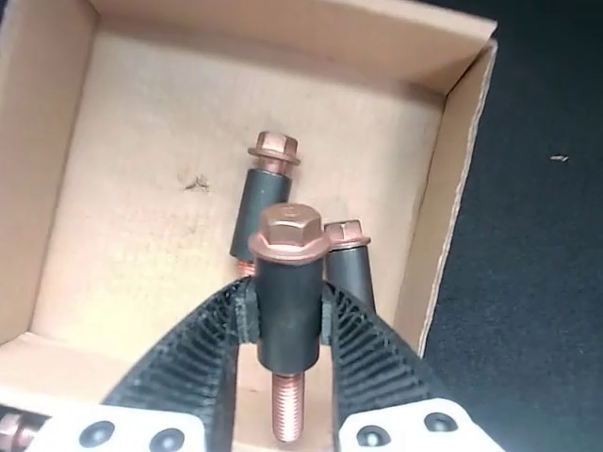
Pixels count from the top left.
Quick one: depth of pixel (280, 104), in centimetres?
18.4 cm
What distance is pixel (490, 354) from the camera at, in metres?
0.182 m
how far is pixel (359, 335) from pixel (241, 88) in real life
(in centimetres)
12.4 cm
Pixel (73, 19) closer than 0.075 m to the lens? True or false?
false
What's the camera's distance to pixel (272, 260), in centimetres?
11.1 cm
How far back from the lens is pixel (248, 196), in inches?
6.7 in
